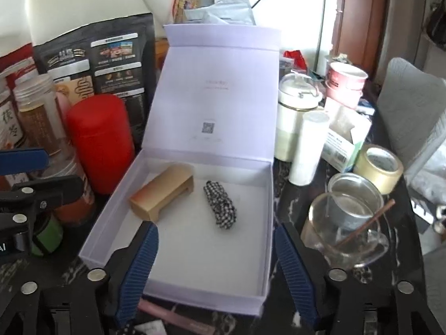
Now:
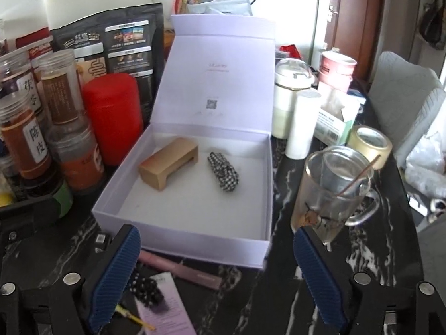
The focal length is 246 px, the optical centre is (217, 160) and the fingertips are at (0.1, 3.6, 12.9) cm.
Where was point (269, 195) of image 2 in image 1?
[269, 231]
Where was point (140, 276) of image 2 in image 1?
[130, 327]
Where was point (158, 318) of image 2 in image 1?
out of view
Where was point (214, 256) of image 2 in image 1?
[208, 302]
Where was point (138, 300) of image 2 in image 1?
out of view
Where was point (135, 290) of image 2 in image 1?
out of view
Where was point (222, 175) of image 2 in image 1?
[218, 211]
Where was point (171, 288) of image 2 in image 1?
out of view
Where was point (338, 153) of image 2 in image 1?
[346, 181]
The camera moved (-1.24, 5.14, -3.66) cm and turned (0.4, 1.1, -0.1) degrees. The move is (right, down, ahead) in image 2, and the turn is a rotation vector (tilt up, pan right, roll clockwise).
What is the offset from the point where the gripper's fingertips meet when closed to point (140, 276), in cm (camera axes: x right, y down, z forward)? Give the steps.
In image 1: (130, 327)
Lens distortion: too large to triangulate
Depth ≈ 26.6 cm
Right of the camera ≈ -9.4 cm
Down from the camera ≈ 14.0 cm
Offset = (right, down, depth) − fingertips = (-9.4, 14.0, 26.6) − (0.1, 3.6, 12.9) = (-9.5, 10.4, 13.7) cm
Between the fingers? no
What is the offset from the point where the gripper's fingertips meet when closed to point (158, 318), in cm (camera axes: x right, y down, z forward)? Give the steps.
In image 1: out of view, so can't triangulate
Depth ≈ 21.7 cm
Right of the camera ≈ -6.2 cm
Down from the camera ≈ 16.6 cm
Offset = (right, down, depth) − fingertips = (-6.2, 16.6, 21.7) − (0.1, 3.6, 12.9) = (-6.3, 13.0, 8.8) cm
Between the fingers? no
